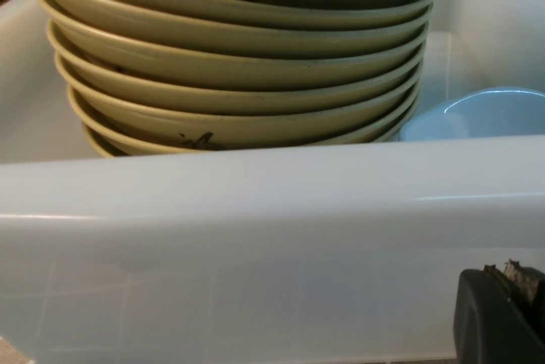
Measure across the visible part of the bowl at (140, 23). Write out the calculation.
Real size ≈ 15.3 cm
Edge pixels: (96, 27), (418, 33)
Size in the image = √((418 − 96)² + (33 − 27)²) = 322 px
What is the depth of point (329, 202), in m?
0.127
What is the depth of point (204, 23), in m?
0.184
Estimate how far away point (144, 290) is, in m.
0.149
